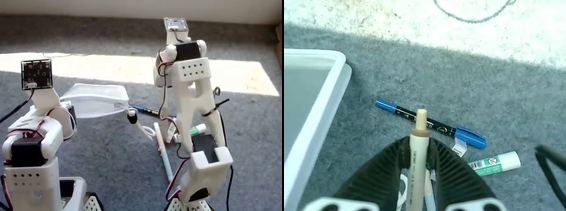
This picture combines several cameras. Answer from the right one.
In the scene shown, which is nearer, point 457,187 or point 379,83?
point 457,187

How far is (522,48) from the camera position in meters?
0.222

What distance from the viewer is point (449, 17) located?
0.219 m

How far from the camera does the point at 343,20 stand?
0.226m

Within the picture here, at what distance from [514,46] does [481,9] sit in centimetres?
5.5

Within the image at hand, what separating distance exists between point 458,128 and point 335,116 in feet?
0.503

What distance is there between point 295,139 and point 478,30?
0.262m

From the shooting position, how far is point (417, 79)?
0.766 feet

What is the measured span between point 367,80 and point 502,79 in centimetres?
15.9

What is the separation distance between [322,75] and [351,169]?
0.125 metres

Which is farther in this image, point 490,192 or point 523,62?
point 523,62

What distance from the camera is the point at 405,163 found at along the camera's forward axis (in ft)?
0.377

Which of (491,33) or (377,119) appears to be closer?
(491,33)

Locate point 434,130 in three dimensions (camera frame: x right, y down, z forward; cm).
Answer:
(0.5, 3.0, 24.4)

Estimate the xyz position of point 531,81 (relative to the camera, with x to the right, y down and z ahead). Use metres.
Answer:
(0.116, -0.028, 0.228)

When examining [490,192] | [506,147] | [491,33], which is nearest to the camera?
[490,192]

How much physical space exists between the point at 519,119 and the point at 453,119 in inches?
3.07

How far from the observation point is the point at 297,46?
0.235 m

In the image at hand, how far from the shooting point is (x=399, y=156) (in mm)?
110

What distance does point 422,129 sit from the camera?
12.0 cm

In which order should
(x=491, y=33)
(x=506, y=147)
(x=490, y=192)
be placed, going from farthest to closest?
(x=506, y=147) → (x=491, y=33) → (x=490, y=192)

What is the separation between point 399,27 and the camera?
0.224 m

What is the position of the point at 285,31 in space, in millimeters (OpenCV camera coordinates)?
(-170, -88, 232)
